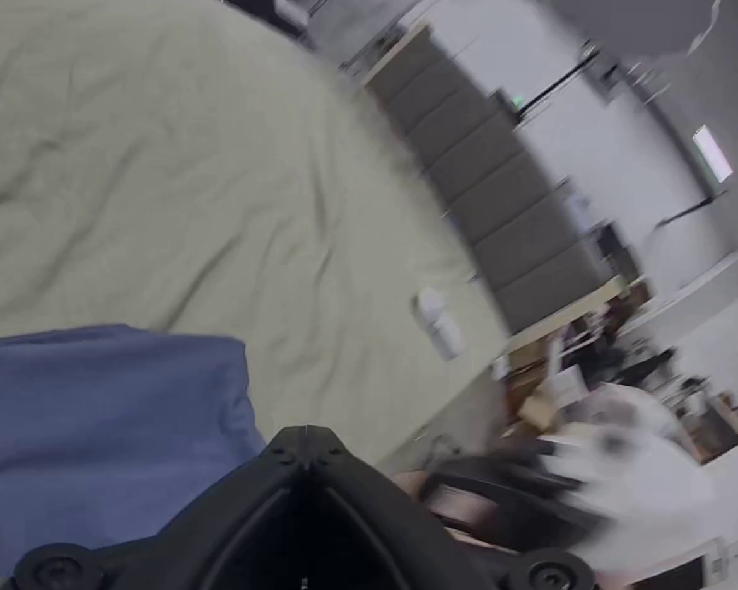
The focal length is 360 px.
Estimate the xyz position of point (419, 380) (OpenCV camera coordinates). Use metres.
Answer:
(0.078, 0.128, 0.531)

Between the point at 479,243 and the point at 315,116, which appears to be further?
the point at 479,243

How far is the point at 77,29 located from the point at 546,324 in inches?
51.77

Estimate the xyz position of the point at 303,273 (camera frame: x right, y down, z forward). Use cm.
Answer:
(-7.9, -2.5, 42.5)

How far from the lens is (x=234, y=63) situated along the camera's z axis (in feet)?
1.90

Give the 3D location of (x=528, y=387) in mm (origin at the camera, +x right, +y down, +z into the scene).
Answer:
(1095, 629, 2269)

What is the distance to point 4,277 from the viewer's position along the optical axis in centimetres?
15.5

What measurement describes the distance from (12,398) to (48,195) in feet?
0.56

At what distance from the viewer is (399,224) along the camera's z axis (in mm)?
769

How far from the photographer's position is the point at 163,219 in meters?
0.29

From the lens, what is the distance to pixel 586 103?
17.779 feet

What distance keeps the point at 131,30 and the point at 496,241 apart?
3.605 feet

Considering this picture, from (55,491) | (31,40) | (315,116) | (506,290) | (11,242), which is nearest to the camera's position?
(55,491)

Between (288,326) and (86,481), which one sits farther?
(288,326)

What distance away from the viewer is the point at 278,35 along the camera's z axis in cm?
92.3

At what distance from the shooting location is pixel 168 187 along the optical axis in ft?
1.04

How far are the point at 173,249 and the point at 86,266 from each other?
0.09m

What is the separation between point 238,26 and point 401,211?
65.3 centimetres

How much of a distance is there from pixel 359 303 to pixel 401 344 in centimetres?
9.6

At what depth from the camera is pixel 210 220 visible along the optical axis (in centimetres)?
34.4

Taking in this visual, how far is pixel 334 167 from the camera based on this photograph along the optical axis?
25.94 inches

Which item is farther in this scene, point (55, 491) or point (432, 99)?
point (432, 99)

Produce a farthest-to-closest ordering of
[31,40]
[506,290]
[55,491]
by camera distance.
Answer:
[506,290] > [31,40] > [55,491]
